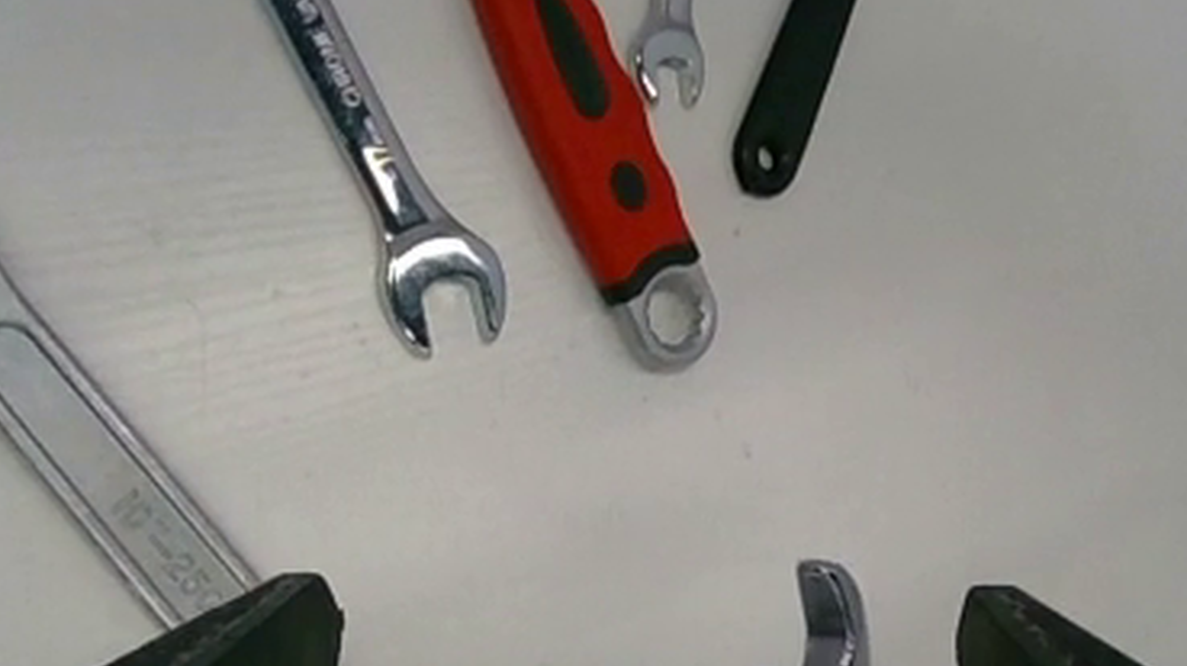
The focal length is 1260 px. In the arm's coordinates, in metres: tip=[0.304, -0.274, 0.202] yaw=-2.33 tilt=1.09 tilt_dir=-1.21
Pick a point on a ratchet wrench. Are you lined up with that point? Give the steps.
Ratchet wrench: pixel (574, 104)
Where the gripper would land if lowered vertically: (176, 559)
Offset right in the picture ~ 0.095 m
Offset up in the picture ~ 0.121 m
Picture right, in the arm's axes = (cos(yaw), sin(yaw)) = (cos(-2.33), sin(-2.33)) = (-0.688, -0.725)
Picture up, in the arm's axes = (-sin(yaw), cos(yaw)) = (0.725, -0.688)
Move = offset right * picture right + offset up * picture up = 0.095 * (-0.688, -0.725) + 0.121 * (0.725, -0.688) = (0.022, -0.152) m
Goal = tip + move = (0.304, -0.274) + (0.022, -0.152) = (0.326, -0.426) m
Length of the move = sqrt(0.022**2 + (-0.152)**2) = 0.154 m
Lined up (within 0.02 m)? 0.154 >= 0.02, so no
